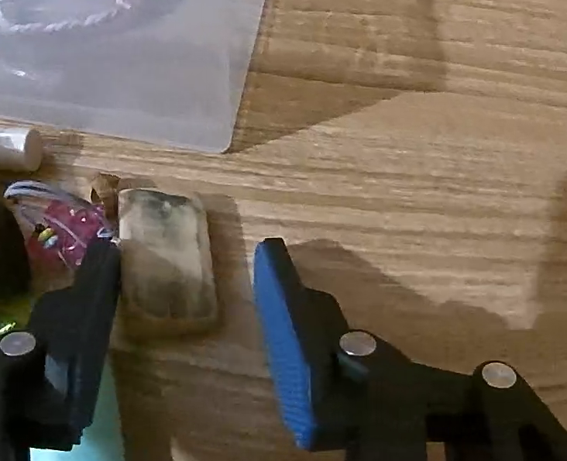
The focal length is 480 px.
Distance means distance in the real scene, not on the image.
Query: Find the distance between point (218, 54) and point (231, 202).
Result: About 4.8 centimeters, straight-line.
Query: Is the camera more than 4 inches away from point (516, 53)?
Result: yes
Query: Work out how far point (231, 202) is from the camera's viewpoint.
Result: Maybe 14.3 centimeters.
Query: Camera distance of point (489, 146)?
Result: That's 15.7 centimeters.
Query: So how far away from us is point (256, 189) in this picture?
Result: 14.6 centimeters.
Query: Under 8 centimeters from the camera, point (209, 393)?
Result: no
